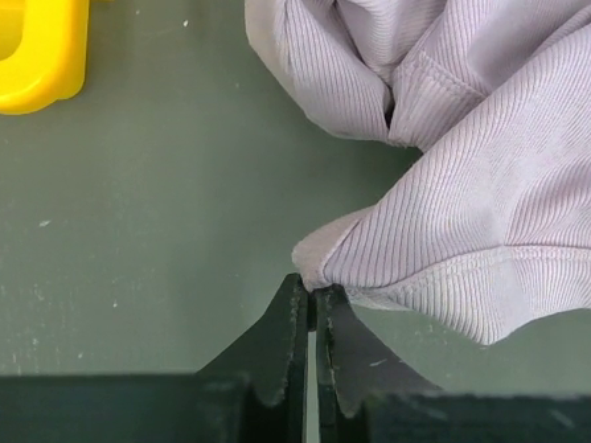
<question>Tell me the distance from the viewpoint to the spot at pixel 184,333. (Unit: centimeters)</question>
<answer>20.1</answer>
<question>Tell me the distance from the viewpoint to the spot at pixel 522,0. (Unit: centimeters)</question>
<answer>15.2</answer>
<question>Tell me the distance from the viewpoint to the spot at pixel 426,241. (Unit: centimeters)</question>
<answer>13.1</answer>
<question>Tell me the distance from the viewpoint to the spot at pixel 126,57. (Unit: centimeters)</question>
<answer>19.7</answer>
